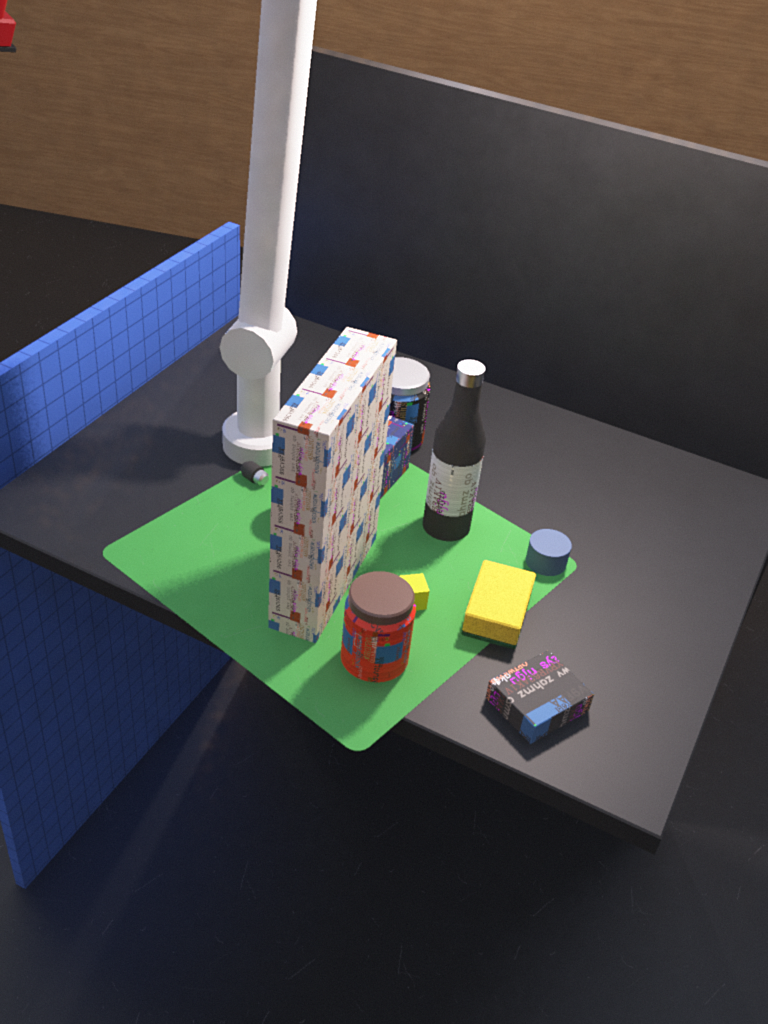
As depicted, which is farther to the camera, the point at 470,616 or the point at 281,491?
the point at 470,616

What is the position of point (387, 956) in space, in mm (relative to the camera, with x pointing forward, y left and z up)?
(1783, -6, -735)

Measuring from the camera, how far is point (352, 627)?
1092 mm

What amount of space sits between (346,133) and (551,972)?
1.370 meters

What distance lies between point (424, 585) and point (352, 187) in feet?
2.268

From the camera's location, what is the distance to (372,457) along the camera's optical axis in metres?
1.176

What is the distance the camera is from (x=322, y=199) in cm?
163.6

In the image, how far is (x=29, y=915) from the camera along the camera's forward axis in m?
1.786

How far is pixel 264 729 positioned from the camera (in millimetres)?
2120

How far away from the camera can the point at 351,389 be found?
105.2 cm

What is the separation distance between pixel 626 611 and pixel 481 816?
2.914ft

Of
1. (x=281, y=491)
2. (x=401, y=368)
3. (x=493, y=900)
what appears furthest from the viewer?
(x=493, y=900)

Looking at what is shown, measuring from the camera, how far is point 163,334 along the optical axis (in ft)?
5.226

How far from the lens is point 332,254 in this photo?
168.3 centimetres

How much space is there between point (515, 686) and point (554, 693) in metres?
0.040

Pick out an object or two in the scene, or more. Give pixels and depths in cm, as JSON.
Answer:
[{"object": "box", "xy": [539, 696], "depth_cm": 110.2}, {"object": "cylinder", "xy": [548, 552], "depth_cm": 126.9}]

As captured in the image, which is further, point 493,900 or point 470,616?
point 493,900

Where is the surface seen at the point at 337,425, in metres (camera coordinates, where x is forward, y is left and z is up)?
(1.009, 0.044, 0.081)
